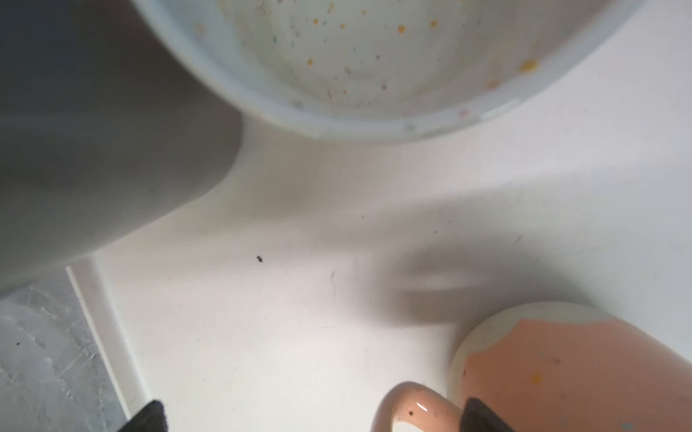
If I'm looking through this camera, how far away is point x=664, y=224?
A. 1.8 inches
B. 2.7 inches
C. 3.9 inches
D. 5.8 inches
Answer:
D
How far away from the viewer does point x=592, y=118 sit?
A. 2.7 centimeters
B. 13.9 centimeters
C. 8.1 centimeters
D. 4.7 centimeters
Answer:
B
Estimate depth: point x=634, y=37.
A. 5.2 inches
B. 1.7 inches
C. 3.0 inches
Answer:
A
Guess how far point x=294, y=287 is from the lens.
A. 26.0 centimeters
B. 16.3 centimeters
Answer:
B
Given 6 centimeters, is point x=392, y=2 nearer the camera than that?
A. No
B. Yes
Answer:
A
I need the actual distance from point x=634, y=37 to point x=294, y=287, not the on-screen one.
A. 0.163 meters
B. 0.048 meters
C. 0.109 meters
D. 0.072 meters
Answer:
A
